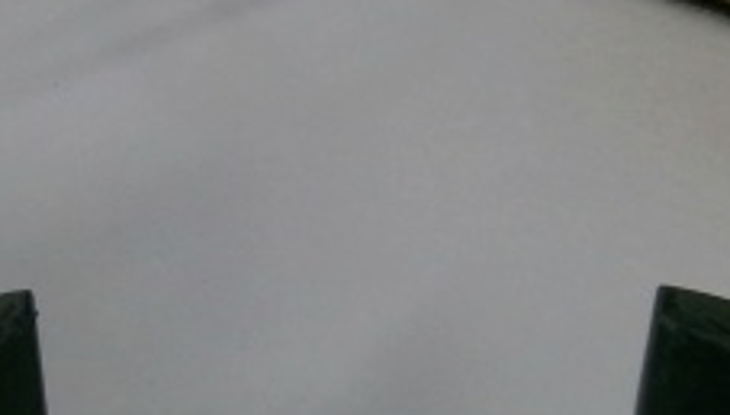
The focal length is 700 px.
Give me the depth of the spot at 625,53. Give it in centimeters. 24.1 centimetres.
Depth check: which is nearer the camera, the spot at 43,143 or the spot at 419,361? The spot at 419,361.
Which is nearer to us in this shot, the spot at 303,53 or the spot at 319,278? The spot at 319,278.
